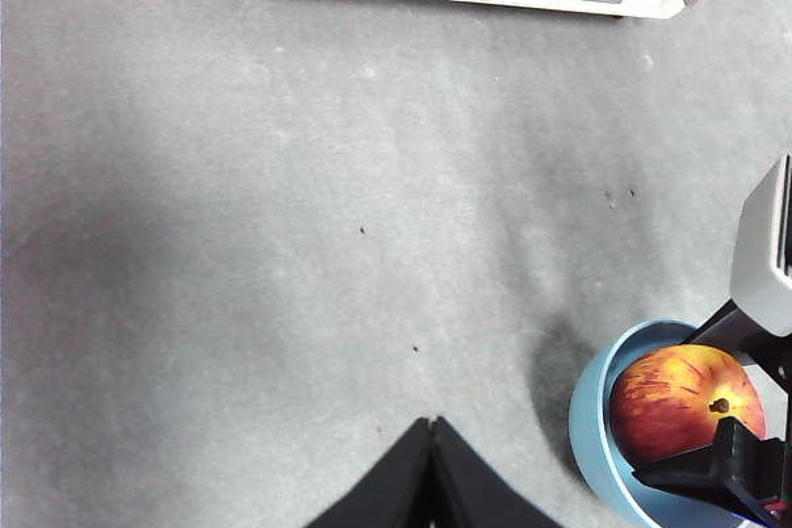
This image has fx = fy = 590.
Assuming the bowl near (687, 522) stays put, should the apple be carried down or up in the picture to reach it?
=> down
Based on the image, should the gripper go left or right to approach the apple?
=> right
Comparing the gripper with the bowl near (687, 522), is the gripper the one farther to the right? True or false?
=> false
